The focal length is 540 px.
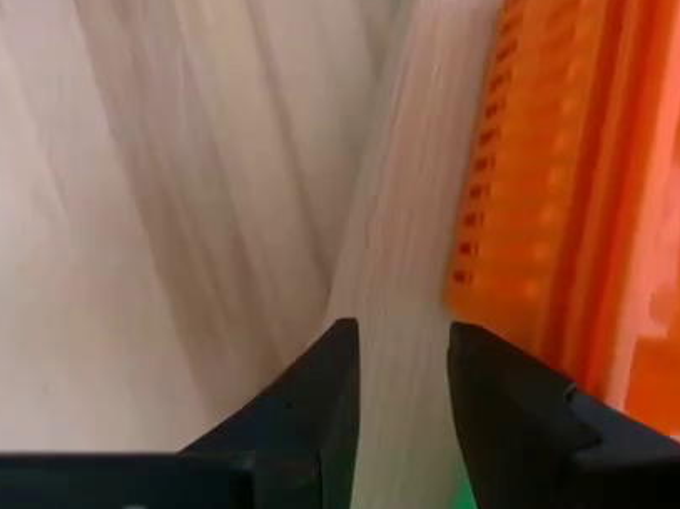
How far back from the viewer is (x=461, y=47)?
14.0 centimetres

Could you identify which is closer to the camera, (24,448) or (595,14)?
(595,14)

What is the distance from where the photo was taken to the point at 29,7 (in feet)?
0.50

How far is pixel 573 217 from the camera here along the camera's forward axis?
91 millimetres

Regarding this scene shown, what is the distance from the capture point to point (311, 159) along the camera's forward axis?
0.594 feet

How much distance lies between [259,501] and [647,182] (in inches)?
2.83

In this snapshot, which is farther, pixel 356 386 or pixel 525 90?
pixel 525 90

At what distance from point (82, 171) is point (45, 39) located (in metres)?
0.04

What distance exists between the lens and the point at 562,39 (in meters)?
0.11

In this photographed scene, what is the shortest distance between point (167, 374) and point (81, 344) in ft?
0.09

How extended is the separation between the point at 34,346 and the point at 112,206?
45mm

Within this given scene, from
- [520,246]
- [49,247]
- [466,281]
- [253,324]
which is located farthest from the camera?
[253,324]

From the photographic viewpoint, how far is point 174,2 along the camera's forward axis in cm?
16.4

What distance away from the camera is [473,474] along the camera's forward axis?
3.56 inches

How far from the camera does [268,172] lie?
177 mm

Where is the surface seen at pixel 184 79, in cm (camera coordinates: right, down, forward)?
(-4.7, -5.3, 16.6)

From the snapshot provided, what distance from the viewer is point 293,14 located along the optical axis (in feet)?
0.58

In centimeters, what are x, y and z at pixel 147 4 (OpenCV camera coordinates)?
(-5.7, -7.4, 16.2)

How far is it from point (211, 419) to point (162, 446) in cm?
1.6

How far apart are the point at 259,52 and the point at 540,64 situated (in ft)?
0.31

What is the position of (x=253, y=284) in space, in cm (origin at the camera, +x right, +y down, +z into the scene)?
(-2.8, 1.0, 17.7)

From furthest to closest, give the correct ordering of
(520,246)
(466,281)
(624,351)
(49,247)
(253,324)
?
1. (253,324)
2. (49,247)
3. (466,281)
4. (520,246)
5. (624,351)

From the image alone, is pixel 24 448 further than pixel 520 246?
Yes
